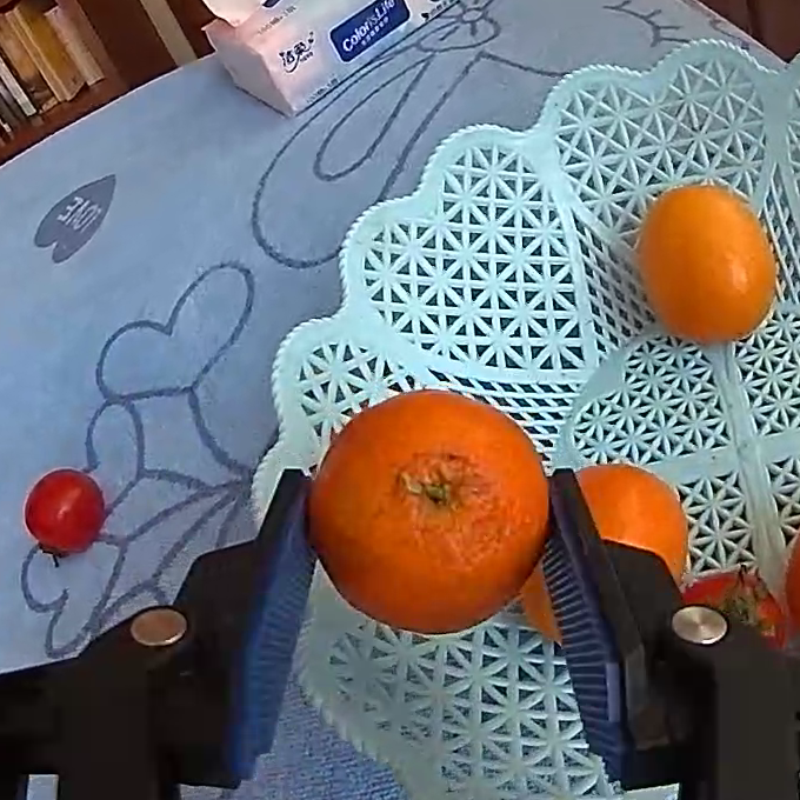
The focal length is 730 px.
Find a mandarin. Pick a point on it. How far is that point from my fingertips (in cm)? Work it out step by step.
Where the fingertips would meet: pixel (428, 509), depth ≈ 12.9 cm
Mandarin: pixel (427, 525), depth ≈ 9.9 cm
Forward = object depth - fingertip depth = 9.9 - 12.9 = -3.0 cm
Right of the fingertips ≈ 0.0 cm
Down from the fingertips ≈ -0.6 cm
Distance = √(forward² + right² + down²) = √((-3.0)² + 0.0² + (-0.6)²) = 3.1 cm
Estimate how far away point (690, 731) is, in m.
0.065
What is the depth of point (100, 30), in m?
1.104
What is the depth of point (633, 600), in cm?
8.5
